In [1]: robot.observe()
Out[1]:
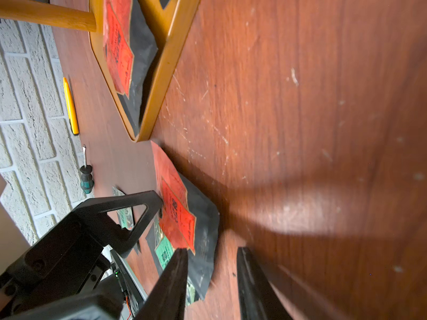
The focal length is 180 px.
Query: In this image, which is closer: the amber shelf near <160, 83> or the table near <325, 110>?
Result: The table
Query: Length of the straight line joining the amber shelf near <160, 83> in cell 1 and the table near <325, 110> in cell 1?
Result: About 9.2 centimeters
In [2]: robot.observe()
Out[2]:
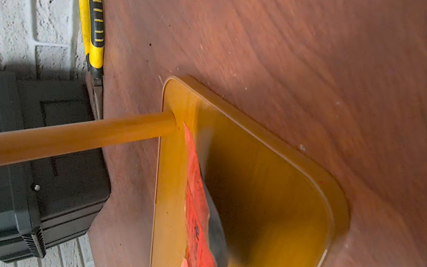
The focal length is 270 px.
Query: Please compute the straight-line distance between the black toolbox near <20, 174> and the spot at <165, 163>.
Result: About 24.5 centimeters
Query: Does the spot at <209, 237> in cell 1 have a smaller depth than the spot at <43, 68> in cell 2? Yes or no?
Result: Yes
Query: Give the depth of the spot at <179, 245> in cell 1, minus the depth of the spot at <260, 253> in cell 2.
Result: 2.9 centimeters
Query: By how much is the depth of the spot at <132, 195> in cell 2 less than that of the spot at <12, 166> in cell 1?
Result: 19.3 centimeters
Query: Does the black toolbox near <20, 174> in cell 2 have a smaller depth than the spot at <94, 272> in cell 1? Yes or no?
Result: No
